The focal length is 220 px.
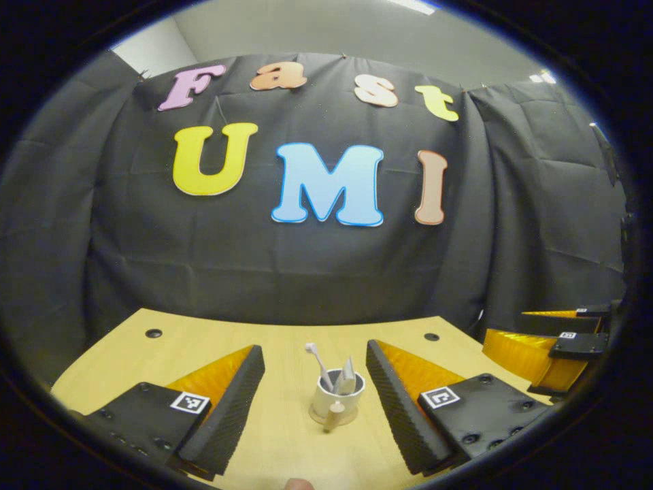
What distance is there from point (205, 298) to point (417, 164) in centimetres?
87.5

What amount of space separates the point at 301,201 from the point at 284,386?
1.786 ft

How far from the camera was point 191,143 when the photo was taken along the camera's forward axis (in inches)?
21.18

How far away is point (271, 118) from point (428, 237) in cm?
67.4

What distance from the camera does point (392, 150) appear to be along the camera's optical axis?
64.9 cm

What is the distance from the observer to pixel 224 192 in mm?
583

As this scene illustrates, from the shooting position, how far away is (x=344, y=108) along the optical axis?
0.608 m

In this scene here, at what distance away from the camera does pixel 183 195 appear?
1.832ft

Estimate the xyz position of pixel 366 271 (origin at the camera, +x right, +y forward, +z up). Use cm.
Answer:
(13.3, 69.7, -9.6)

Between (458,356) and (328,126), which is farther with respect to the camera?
(328,126)

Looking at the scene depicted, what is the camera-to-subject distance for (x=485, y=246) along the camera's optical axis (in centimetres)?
61.0

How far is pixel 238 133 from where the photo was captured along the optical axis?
1.845 feet

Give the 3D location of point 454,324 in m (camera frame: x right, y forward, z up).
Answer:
(0.473, 0.648, -0.319)

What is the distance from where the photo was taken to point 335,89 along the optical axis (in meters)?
0.591

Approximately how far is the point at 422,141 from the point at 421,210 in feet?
0.991

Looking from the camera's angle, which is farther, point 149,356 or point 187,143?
point 187,143
